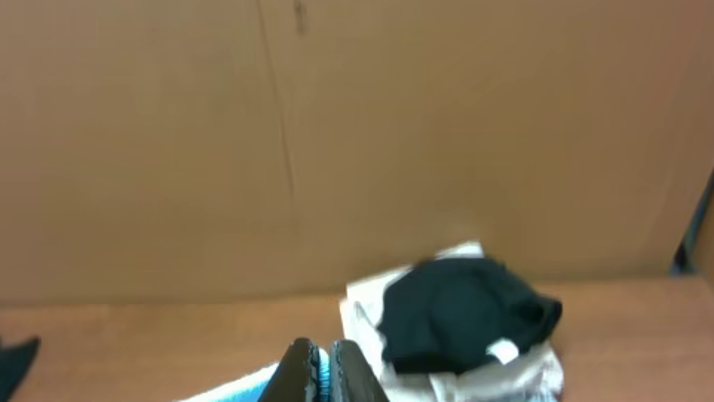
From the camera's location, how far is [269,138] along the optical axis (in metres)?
0.711

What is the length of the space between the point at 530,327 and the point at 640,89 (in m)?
0.359

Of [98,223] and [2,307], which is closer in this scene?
[98,223]

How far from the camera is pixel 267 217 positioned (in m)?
0.809

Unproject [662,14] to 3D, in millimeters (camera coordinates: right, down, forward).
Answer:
(382, -235, 621)

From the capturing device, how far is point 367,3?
1.952ft

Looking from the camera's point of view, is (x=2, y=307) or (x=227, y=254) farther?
(x=2, y=307)

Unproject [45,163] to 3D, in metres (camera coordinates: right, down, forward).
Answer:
(-0.500, -0.059, 0.732)

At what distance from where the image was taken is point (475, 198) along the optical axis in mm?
794

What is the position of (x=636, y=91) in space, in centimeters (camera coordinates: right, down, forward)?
(38.3, -15.2, 68.5)

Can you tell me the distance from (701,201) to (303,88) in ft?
2.290

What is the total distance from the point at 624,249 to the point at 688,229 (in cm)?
11.6

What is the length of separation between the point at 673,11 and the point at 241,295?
814mm

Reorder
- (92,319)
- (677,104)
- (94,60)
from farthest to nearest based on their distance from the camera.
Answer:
1. (92,319)
2. (677,104)
3. (94,60)

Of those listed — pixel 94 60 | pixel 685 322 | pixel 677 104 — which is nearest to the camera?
pixel 94 60

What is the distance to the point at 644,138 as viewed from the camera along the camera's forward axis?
0.734 m

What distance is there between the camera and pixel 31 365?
829 millimetres

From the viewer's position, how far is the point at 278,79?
2.141ft

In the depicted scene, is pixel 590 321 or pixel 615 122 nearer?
pixel 615 122

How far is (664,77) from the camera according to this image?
0.674 m

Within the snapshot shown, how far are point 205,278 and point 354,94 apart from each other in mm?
469

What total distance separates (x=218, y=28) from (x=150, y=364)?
1.882 ft

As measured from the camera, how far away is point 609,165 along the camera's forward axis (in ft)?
2.499
